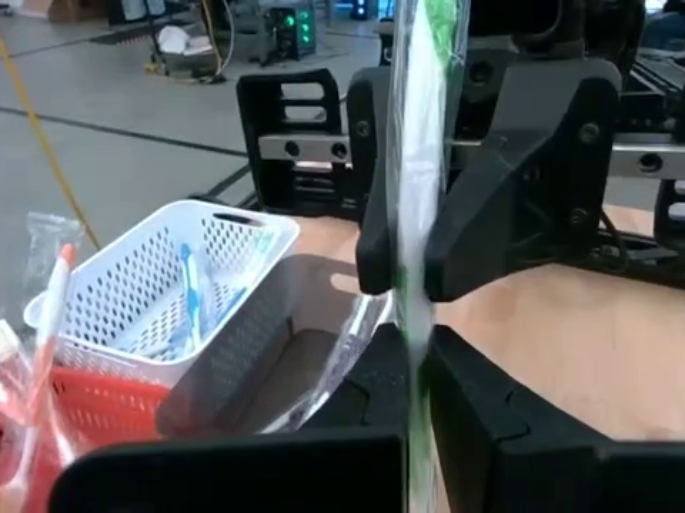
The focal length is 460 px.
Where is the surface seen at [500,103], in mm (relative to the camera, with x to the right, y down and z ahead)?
(43, -41, 122)

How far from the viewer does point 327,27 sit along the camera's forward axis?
16.973ft

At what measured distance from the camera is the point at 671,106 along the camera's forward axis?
13.0 cm

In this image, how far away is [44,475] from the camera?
30.6 centimetres

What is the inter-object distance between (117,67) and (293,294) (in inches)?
187.52

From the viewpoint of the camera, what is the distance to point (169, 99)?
3.676m

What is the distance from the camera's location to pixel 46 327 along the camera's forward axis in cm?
30.7

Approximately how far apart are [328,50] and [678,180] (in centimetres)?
483.5

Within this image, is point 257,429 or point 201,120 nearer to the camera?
point 257,429

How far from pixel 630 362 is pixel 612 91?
14.60 inches

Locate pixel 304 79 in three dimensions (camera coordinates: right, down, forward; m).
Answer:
(-0.014, -0.065, 0.172)

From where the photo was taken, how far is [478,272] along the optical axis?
0.101 m

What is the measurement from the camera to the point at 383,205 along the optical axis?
0.331ft

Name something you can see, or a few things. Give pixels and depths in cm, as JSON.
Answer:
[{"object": "grey bin", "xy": [236, 378], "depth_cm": 36.4}, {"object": "wrapped green toothbrush", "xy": [417, 214], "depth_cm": 9.5}]

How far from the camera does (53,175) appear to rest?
257.3 cm

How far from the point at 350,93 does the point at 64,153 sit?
3.235 m

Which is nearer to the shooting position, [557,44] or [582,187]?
[582,187]

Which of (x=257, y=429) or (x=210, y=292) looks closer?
(x=257, y=429)
